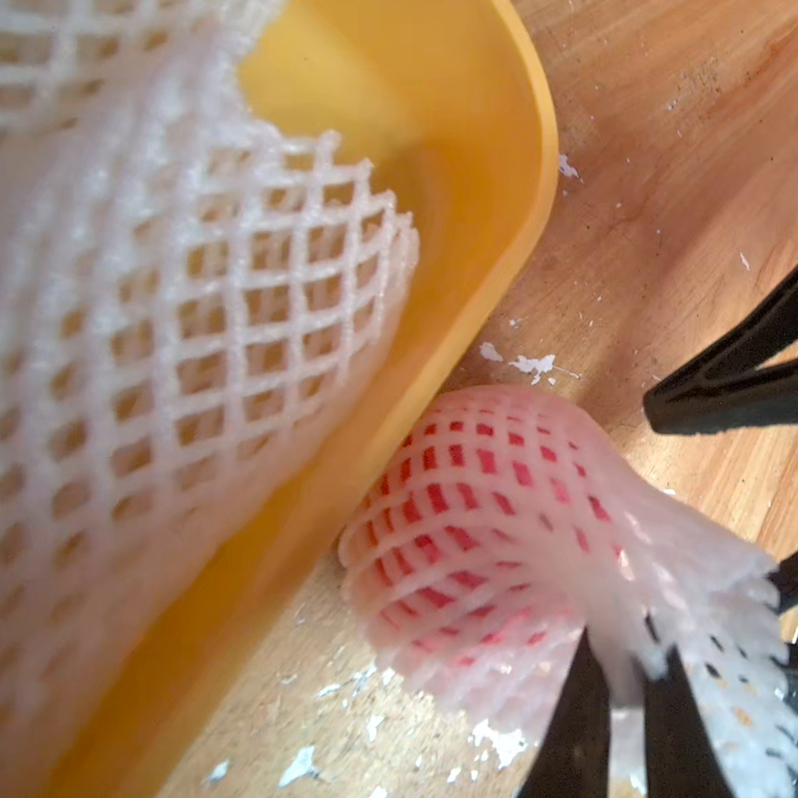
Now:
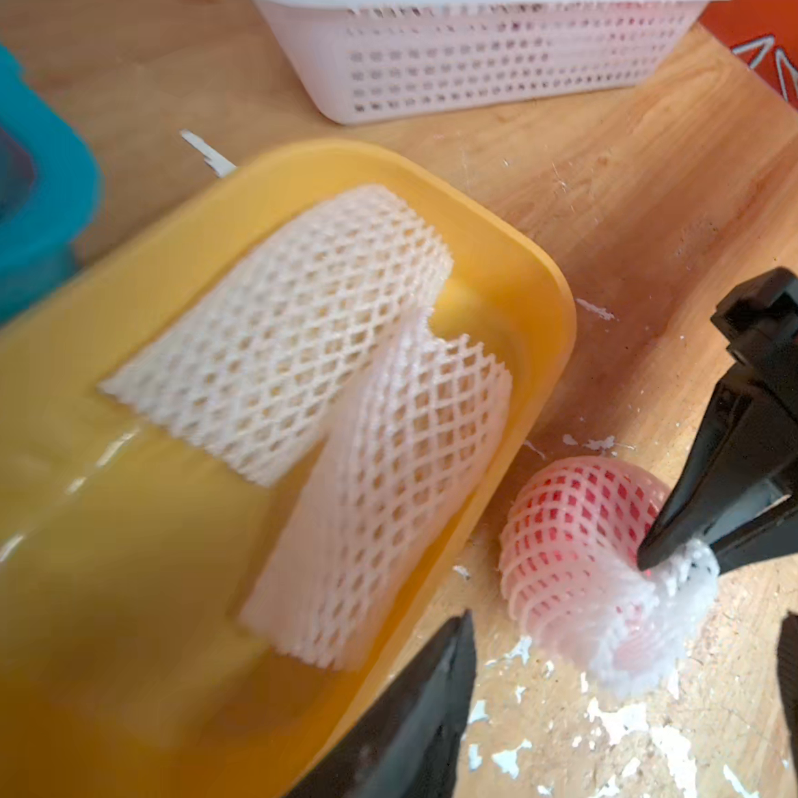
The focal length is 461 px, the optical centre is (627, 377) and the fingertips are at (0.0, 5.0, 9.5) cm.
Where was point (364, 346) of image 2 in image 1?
[45, 78]
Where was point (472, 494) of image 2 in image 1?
[321, 453]
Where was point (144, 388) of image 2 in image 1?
out of view
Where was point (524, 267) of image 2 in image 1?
[470, 28]
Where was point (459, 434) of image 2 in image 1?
[300, 351]
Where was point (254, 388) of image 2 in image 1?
out of view
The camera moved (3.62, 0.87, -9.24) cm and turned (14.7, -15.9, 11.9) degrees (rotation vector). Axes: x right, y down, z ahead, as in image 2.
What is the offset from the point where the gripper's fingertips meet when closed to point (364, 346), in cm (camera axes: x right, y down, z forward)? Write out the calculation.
Same point in image 1: (45, 78)
Lens distortion: small
Without the rotation = (45, 78) rotated by (-14.7, 15.9, -11.9) degrees = (301, 346)
Disparity in x = 301 - 364 = -63 px
Pixels from centre = 301 - 627 = -326 px
Depth = (focal length × move right - pixels from centre × move ahead) / disparity = (461 × 3.62 - (-326) × (-9.24)) / (-63) = (1668.82 - 3012.24) / (-63) = -1343.42 / (-63) = 21.3 cm
Right of the camera = (x - centre x) × depth / focal length = (364 - 627) × 21.3 / 461 = -12.2 cm
Down from the camera = (y - centre y) × depth / focal length = (346 - 377) × 21.3 / 461 = -1.4 cm
From the fingertips = (right, down, depth) - fingertips = (-12.2, -1.4, 21.3) - (0.0, 5.0, 9.5) = (-12.2, -6.4, 11.8) cm
Between the fingers? no
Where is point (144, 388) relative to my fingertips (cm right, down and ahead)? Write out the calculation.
Same point in image 1: out of view, so can't triangulate
Estimated depth ≈ 17.8 cm
Right of the camera = (x - centre x) × depth / focal length = (144 - 627) × 17.8 / 461 = -18.6 cm
Down from the camera = (y - centre y) × depth / focal length = (388 - 377) × 17.8 / 461 = 0.4 cm
From the fingertips = (right, down, depth) - fingertips = (-18.6, 0.4, 17.8) - (0.0, 5.0, 9.5) = (-18.6, -4.6, 8.3) cm
Between the fingers? no
